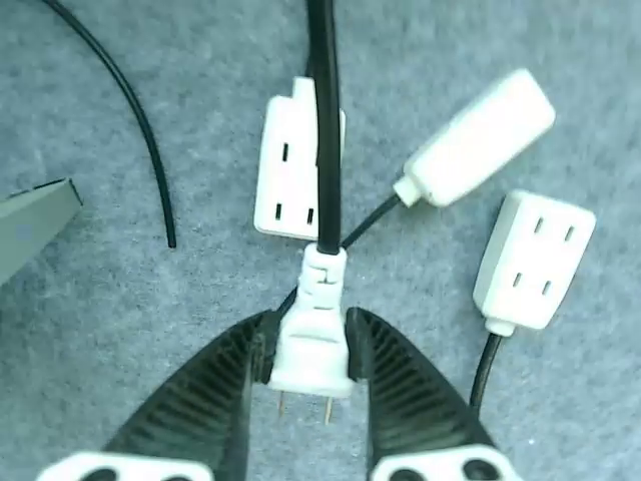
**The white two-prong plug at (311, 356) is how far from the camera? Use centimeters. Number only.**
12

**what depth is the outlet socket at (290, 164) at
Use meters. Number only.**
0.16

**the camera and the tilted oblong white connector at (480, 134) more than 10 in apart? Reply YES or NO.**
NO.

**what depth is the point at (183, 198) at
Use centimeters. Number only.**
19

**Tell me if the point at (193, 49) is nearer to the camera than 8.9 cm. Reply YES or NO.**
NO.

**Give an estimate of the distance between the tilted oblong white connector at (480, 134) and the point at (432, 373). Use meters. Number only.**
0.09

